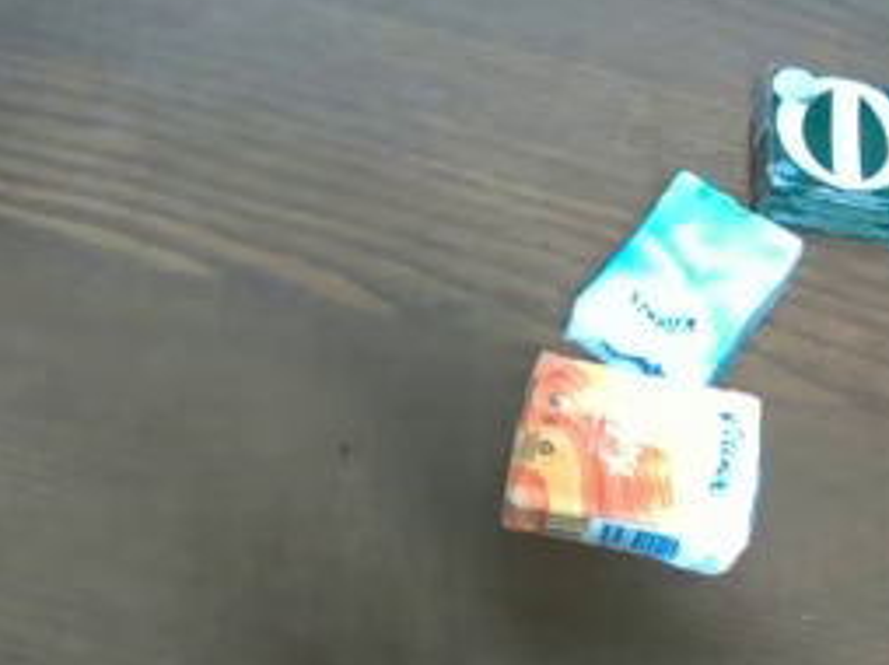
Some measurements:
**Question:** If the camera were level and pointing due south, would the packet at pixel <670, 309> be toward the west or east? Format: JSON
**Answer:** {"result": "west"}

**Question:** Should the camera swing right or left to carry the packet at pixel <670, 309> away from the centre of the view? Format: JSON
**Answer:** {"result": "left"}

